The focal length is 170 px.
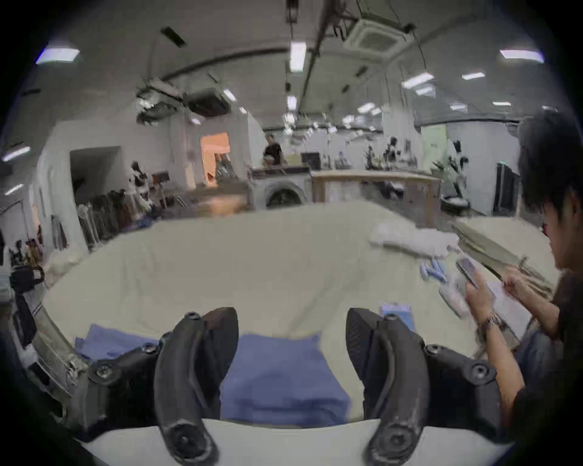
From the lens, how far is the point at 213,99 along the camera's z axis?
399.2 centimetres

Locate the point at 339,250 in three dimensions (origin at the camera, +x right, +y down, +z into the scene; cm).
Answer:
(17.0, 6.0, 59.5)

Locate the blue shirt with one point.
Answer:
(284, 377)

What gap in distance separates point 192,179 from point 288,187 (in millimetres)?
5710

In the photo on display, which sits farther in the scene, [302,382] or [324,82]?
[324,82]

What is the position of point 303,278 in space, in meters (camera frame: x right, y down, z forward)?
(0.033, 0.127, 0.475)

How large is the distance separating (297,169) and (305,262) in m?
1.266

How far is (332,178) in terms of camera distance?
164.2 cm

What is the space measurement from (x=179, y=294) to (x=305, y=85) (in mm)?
6686

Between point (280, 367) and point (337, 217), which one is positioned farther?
point (337, 217)

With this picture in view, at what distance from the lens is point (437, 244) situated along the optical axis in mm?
503

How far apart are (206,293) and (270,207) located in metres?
1.401

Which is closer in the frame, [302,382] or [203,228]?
[302,382]

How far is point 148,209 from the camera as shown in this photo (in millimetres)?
3038

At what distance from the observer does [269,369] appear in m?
0.241

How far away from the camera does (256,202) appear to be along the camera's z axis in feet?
5.597

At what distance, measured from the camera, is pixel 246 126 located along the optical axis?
5520 millimetres

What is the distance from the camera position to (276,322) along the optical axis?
1.118 feet
